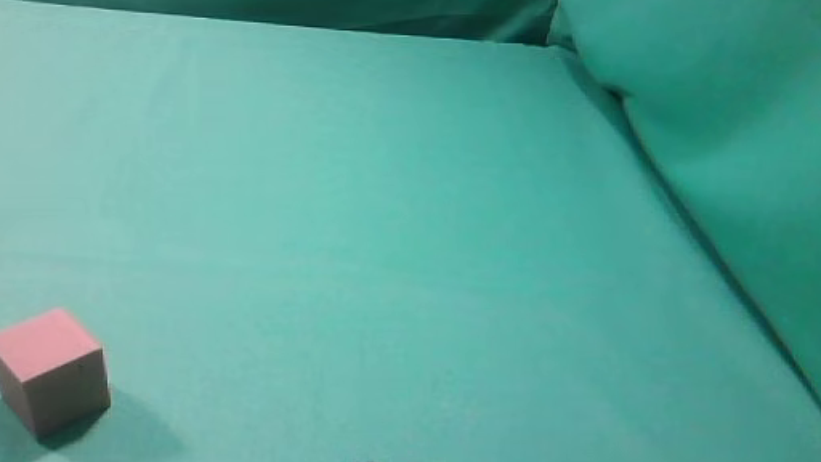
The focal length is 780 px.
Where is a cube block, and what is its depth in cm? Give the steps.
Position in the image: (48, 363)
Opposite edges: (0, 393), (102, 350)
Size in the image = sqrt((102 - 0)^2 + (393 - 350)^2) = 111 px
Real size ≈ 4.2 cm
Distance = focal length * real size / size in the image = 780 * 4.2 / 111 = 29.5 cm
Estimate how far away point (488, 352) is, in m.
0.335
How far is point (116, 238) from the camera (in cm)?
37.8
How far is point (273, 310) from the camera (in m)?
0.346
